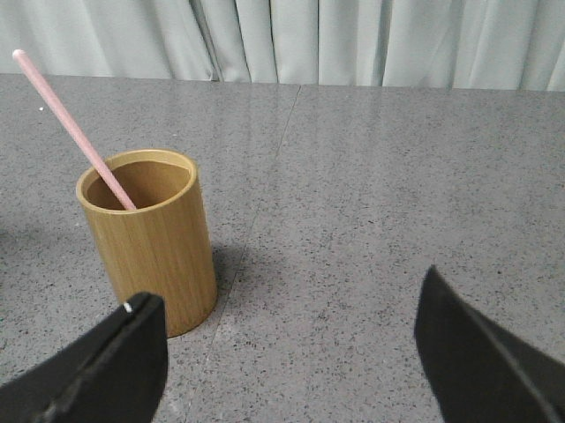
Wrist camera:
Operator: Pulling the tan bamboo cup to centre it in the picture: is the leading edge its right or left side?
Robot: Right.
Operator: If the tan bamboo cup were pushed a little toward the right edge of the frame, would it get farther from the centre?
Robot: No.
